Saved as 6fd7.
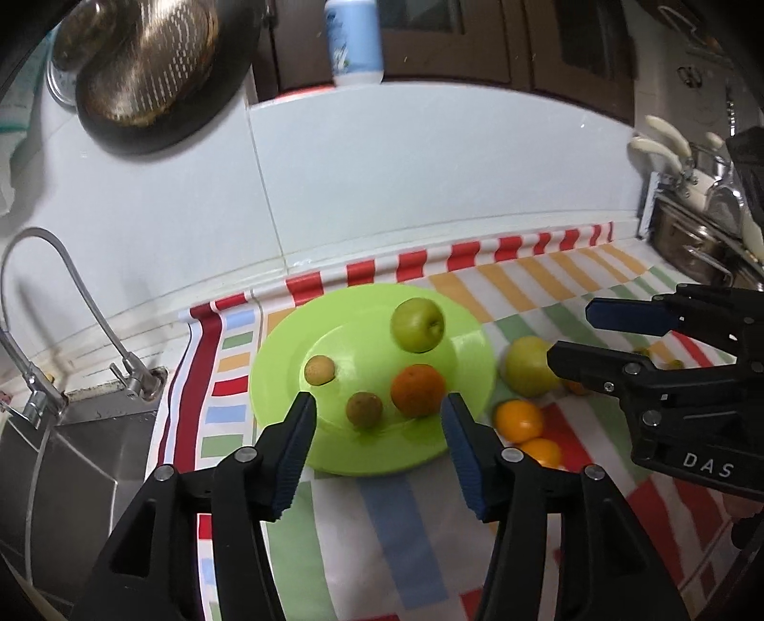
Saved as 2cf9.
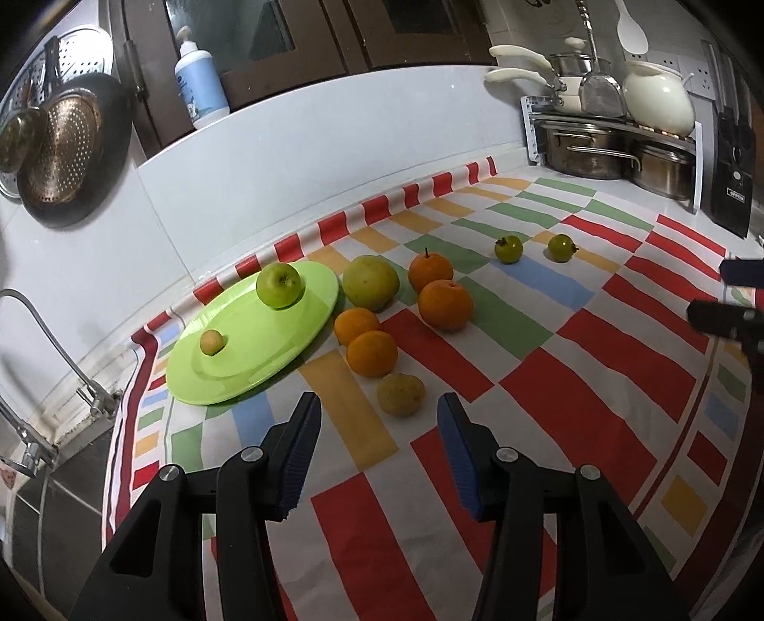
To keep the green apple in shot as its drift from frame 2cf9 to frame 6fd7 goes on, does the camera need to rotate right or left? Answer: Right
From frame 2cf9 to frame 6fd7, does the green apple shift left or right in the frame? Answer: Right
